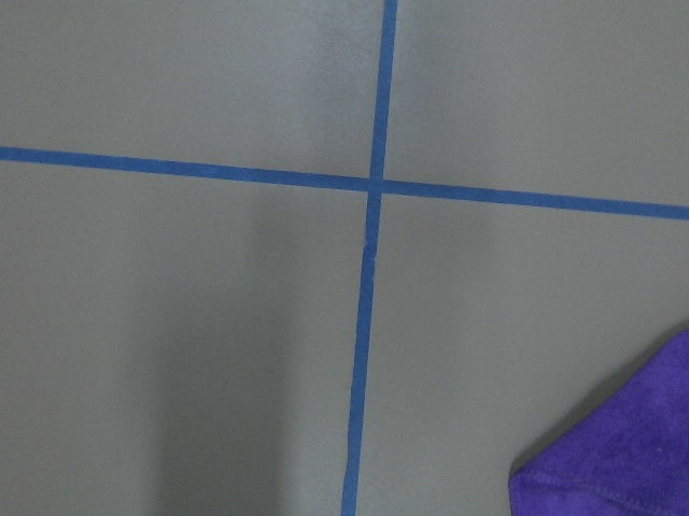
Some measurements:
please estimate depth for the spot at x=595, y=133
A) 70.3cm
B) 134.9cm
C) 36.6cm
C

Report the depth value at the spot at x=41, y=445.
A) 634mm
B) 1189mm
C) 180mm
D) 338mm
D

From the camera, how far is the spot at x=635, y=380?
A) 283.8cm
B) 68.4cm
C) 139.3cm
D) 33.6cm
D

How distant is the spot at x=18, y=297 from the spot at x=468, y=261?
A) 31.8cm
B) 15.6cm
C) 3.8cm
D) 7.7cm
A

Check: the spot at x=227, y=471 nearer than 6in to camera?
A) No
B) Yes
A

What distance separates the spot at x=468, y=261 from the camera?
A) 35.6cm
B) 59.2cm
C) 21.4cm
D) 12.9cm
A

